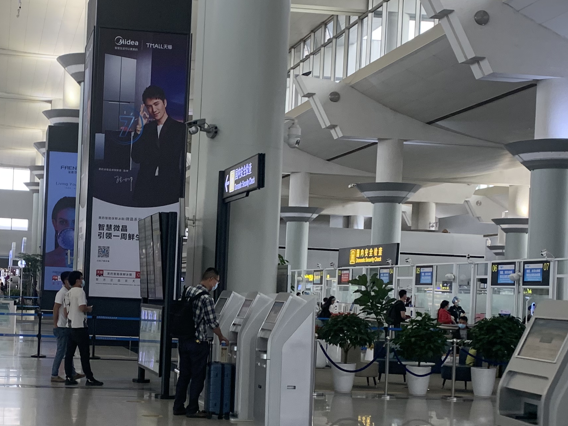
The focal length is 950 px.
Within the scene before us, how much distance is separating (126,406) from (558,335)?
706cm

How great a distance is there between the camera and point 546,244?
22459mm

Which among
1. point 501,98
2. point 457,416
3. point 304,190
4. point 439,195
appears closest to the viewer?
point 457,416

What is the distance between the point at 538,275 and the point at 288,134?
574 inches

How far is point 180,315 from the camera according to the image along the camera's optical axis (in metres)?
10.2

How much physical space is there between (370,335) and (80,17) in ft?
67.3

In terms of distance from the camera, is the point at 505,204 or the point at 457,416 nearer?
the point at 457,416

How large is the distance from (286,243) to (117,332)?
28.2 metres

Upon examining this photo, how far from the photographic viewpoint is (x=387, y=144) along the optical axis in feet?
102

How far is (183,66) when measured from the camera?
15498mm

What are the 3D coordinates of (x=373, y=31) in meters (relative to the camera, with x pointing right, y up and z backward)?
(2.69, 5.60, -31.08)

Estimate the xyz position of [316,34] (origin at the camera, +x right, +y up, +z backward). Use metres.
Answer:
(1.09, 6.58, -36.65)

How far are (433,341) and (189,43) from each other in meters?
6.07

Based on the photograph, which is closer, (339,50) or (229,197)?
(229,197)

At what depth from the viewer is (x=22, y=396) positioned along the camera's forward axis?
36.3ft

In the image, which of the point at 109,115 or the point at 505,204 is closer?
the point at 109,115

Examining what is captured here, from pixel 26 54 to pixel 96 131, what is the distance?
2296 centimetres

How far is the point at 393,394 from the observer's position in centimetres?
1476

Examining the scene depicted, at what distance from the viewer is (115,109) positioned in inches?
594

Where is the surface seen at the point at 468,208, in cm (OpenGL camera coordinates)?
(975, 13, -5338)

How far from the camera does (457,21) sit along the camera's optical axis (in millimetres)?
20832

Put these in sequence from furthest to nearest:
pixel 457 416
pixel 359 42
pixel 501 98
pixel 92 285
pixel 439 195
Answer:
1. pixel 439 195
2. pixel 359 42
3. pixel 501 98
4. pixel 92 285
5. pixel 457 416

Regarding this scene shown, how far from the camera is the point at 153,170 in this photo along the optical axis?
589 inches
